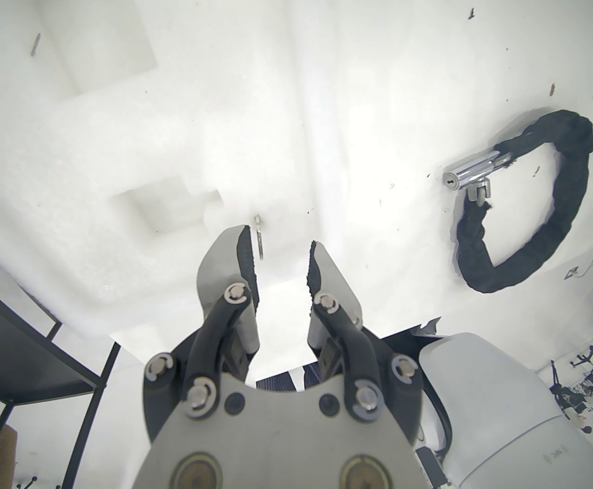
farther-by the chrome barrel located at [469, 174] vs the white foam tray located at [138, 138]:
0.076 m
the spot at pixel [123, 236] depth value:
0.131 m
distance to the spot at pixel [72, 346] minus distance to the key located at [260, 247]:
0.868 m
